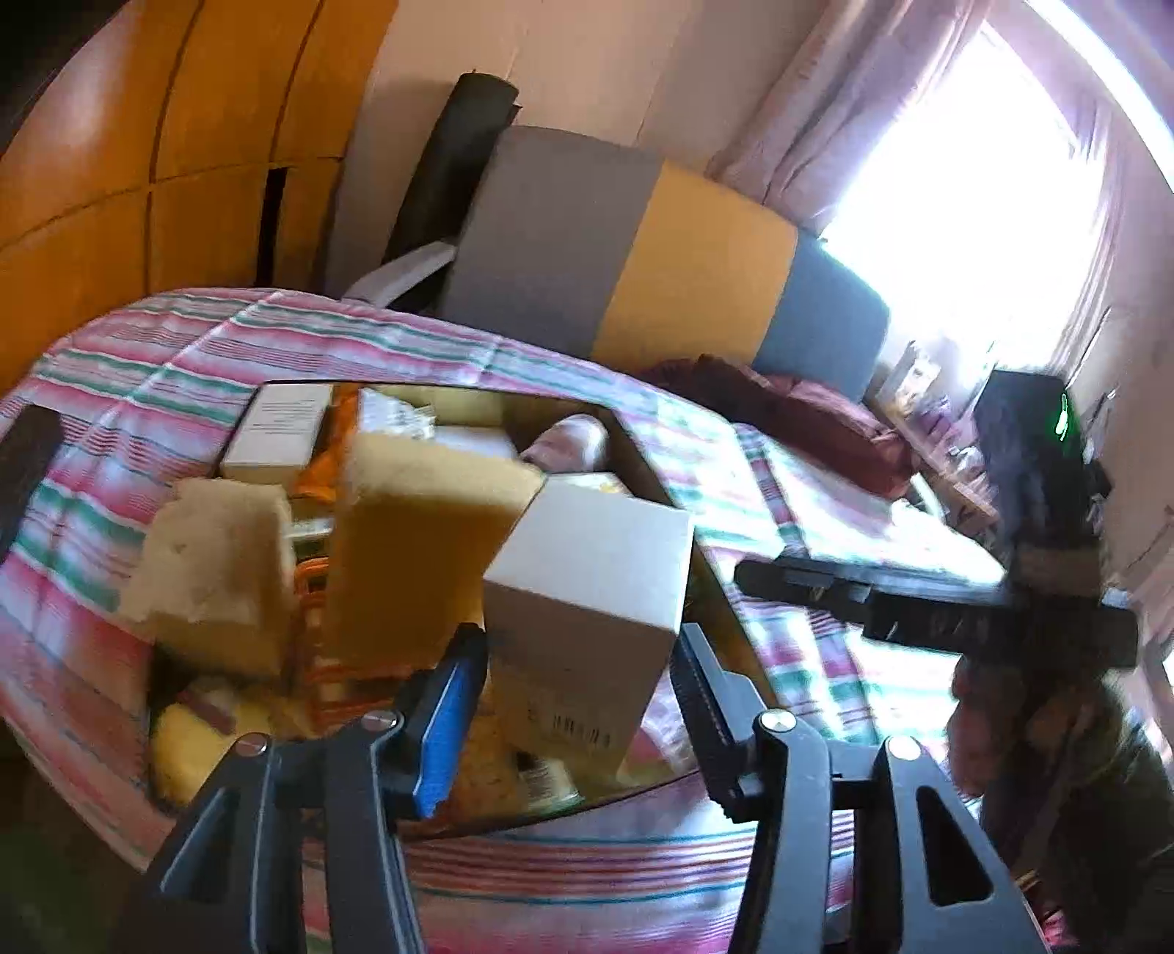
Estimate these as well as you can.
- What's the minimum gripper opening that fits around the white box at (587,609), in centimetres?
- I'd say 4.5 cm.
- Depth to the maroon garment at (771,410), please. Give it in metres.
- Roughly 0.633 m.
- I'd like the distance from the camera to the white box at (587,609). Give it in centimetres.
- About 9.7 cm from the camera.
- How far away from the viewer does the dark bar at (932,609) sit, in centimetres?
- Around 10.0 cm.
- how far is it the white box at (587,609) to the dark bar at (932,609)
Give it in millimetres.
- Straight line: 103 mm.
